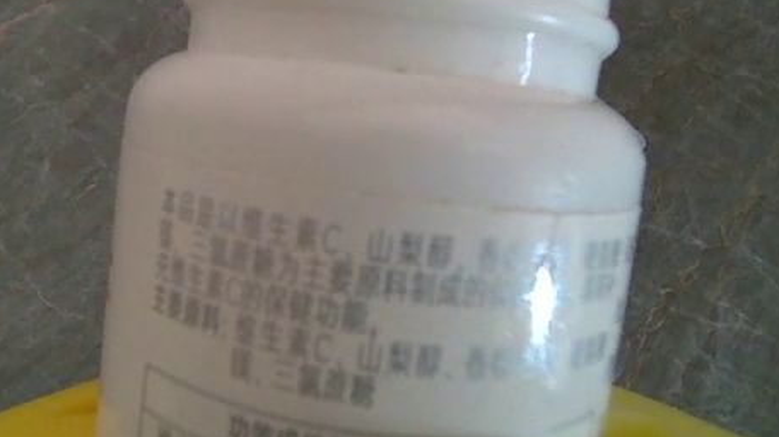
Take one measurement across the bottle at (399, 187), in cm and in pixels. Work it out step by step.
True span ≈ 4.6 cm
Edges: (120, 164), (639, 208)
Span in pixels = sqrt((639 - 120)^2 + (208 - 164)^2) = 521 px
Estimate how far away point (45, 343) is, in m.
0.199
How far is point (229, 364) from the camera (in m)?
0.052
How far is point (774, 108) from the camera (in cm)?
26.9
